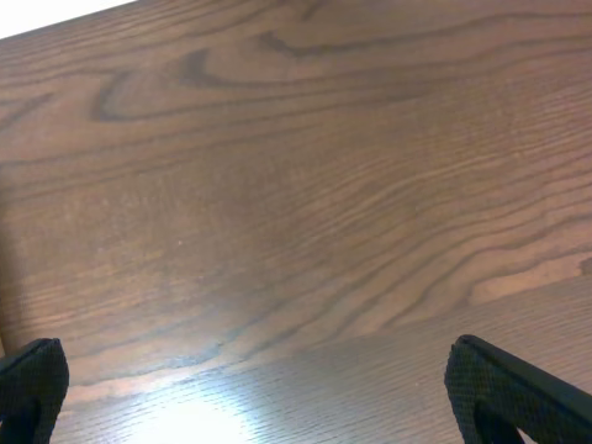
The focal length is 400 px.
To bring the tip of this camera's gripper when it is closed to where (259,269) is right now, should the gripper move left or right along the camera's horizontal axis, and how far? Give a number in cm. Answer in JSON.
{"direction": "left", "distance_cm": 2.3}

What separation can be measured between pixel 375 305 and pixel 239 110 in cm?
21.3

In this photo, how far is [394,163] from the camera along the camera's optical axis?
369 mm

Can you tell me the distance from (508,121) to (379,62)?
0.419 ft

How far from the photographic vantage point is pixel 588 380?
1.220 feet

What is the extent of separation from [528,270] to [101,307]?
38.0 cm

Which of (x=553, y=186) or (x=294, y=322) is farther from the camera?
(x=553, y=186)

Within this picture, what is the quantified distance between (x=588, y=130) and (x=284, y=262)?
0.975 ft

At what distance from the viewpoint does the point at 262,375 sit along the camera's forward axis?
0.35 metres

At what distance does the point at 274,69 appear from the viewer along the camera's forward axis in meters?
0.37

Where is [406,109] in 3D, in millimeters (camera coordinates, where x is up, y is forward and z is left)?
(102, 373, -98)

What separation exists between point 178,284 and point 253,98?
18.2cm

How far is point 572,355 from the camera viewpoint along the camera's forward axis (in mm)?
372

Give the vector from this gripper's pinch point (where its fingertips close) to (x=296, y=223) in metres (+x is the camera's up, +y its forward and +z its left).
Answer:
(0.033, 0.266, -0.010)

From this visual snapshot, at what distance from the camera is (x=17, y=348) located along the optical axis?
335 millimetres

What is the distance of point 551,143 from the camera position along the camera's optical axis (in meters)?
0.38

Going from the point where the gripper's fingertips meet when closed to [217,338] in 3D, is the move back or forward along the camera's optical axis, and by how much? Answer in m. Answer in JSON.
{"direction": "forward", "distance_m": 0.255}

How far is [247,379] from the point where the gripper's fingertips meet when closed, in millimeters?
277

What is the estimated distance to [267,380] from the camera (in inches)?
13.80

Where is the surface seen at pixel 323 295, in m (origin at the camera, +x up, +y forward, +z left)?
(-0.065, 0.358, -0.023)

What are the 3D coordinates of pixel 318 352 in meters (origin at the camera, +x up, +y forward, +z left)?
(-0.114, 0.355, -0.019)

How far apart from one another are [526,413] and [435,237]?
12.10 inches

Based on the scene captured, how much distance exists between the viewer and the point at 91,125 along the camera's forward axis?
35.1 cm
